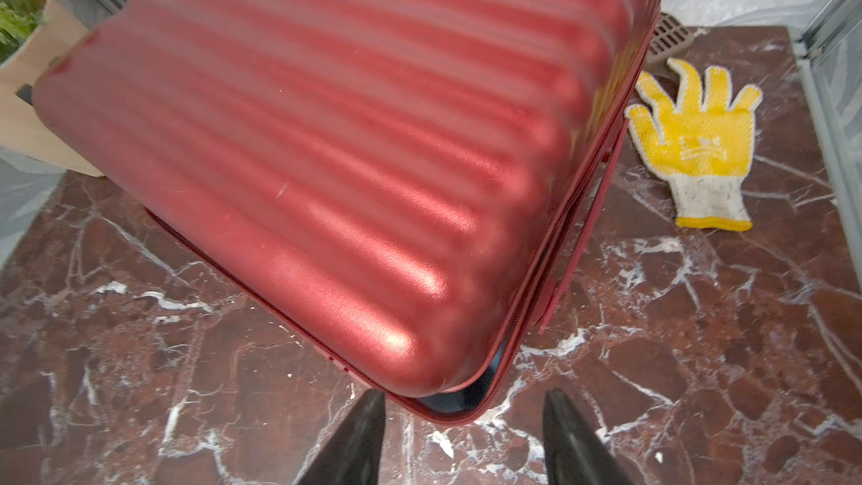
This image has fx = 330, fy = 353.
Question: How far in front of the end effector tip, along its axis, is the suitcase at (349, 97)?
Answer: 13.4 centimetres forward.

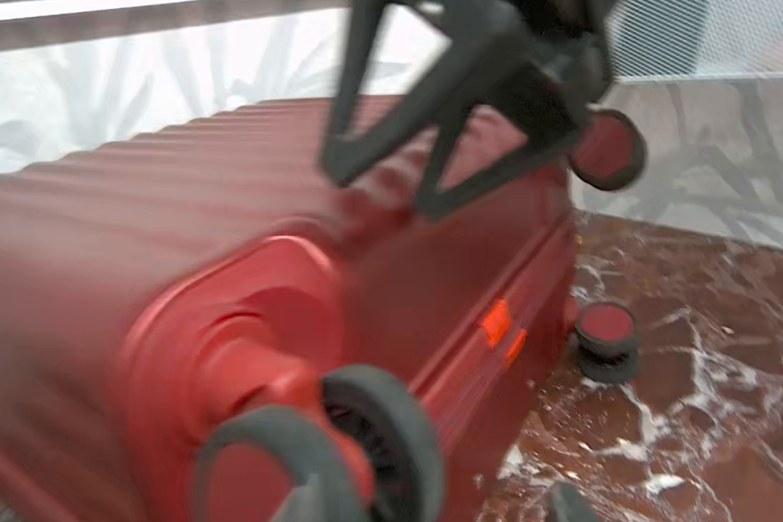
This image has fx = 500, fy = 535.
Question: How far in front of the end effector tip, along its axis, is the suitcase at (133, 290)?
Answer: 7.5 centimetres forward.

